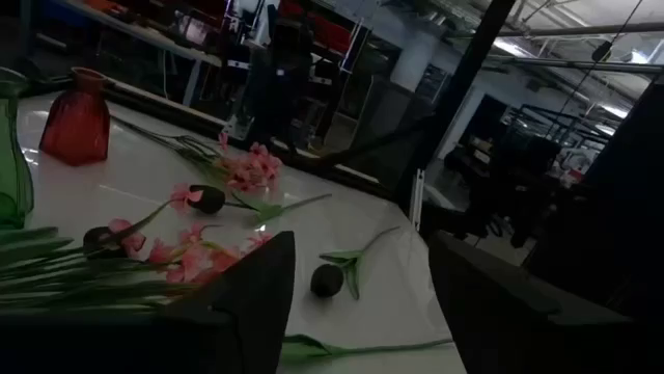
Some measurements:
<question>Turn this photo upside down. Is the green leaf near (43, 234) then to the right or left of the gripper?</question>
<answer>right</answer>
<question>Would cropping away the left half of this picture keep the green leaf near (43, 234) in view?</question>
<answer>no</answer>
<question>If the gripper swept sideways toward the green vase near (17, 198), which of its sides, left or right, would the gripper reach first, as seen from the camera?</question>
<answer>right</answer>
